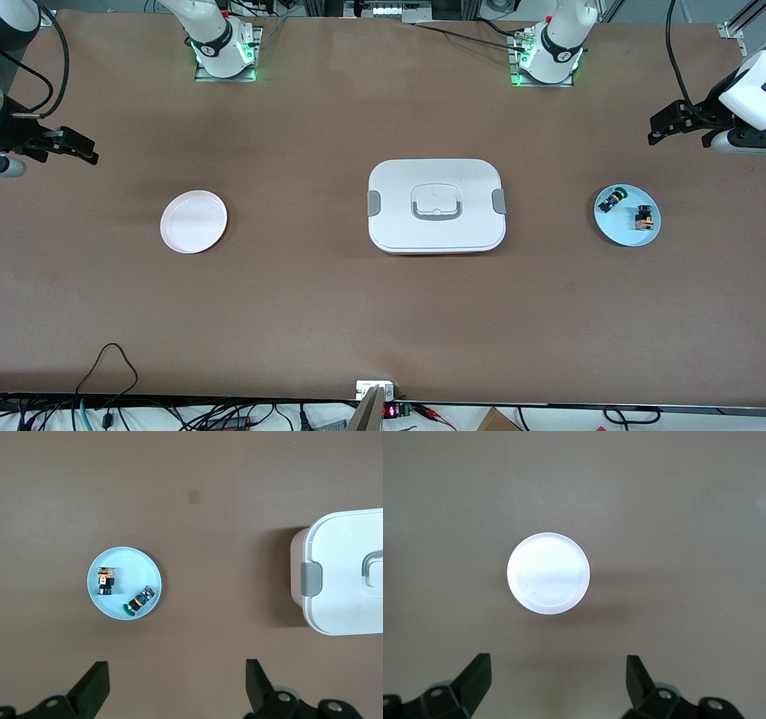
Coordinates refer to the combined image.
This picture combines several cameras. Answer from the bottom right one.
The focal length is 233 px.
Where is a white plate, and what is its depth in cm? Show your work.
Location: (548, 572)
Endpoints: (507, 573), (589, 573)
Size in the image = 589 - 507 = 82 px
Physical size: about 18.6 cm
Depth = focal length * physical size / size in the image = 233 * 18.6 / 82 = 52.9 cm
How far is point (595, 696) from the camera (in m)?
0.586
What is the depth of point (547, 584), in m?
0.541
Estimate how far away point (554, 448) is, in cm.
49.5
